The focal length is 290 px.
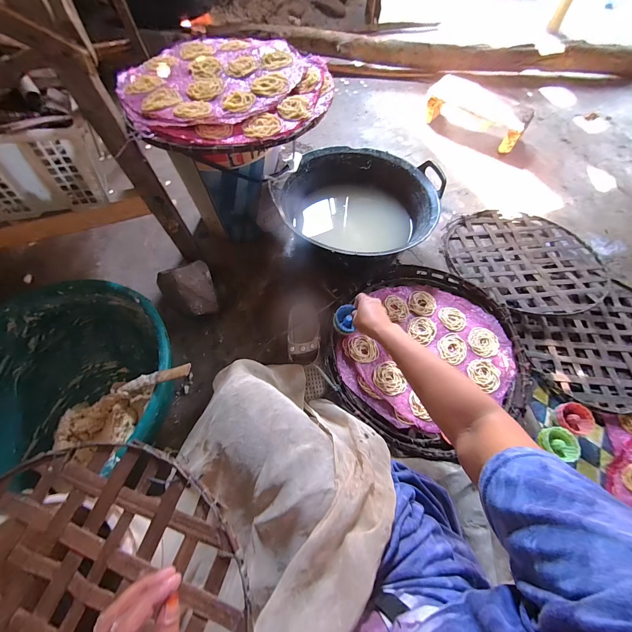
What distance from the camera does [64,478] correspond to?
368 millimetres

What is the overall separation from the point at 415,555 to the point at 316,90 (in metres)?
0.779

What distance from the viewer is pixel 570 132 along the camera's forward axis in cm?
120.4

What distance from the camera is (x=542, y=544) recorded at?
0.685ft

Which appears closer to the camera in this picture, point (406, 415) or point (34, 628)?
point (34, 628)

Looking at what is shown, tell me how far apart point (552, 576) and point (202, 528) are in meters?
0.330

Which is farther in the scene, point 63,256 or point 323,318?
point 63,256

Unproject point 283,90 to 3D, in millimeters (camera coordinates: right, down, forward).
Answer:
(-63, -429, 541)

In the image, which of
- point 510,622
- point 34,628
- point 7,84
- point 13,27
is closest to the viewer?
point 510,622

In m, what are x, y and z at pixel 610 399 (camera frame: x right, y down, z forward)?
(0.669, 0.190, 0.649)

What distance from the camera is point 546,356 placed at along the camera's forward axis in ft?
2.300

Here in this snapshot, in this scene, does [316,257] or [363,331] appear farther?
[316,257]

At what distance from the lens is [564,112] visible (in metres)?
1.243

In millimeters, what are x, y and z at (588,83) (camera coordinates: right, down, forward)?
(1221, -1041, 1277)

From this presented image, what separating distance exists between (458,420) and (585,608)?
0.719ft

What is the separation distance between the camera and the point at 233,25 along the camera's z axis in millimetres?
1468

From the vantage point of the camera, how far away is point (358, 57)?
53.12 inches

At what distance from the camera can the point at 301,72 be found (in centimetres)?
56.7

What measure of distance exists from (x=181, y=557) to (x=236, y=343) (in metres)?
0.455

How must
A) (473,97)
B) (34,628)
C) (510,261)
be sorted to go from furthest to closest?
(473,97) > (510,261) > (34,628)

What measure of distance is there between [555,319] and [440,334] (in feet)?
1.119

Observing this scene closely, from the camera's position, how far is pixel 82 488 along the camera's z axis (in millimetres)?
361

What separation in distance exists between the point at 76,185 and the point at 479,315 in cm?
90.6
